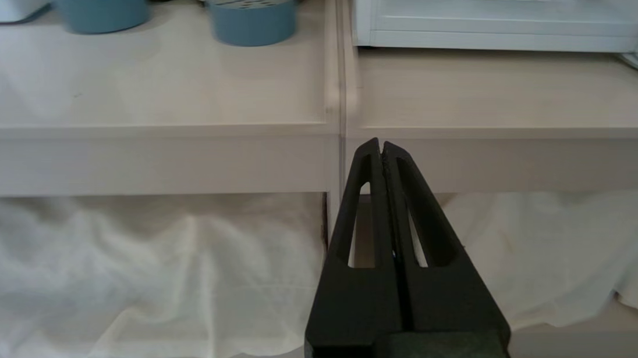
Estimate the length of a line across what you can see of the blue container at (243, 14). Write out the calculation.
Real size ≈ 11.0 cm
Edge pixels: (210, 18), (295, 8)
Size in pixels = √((295 − 210)² + (18 − 8)²) = 86 px
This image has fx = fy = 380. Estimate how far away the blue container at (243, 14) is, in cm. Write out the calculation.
Distance from the camera = focal length × real size ÷ size in pixels = 380 × 11.0 ÷ 86 = 48.6 cm
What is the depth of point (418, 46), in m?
0.465
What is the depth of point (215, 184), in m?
0.421
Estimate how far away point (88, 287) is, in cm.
68.8
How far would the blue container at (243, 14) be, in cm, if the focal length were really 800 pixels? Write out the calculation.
Distance from the camera = focal length × real size ÷ size in pixels = 800 × 11.0 ÷ 86 = 102.3 cm
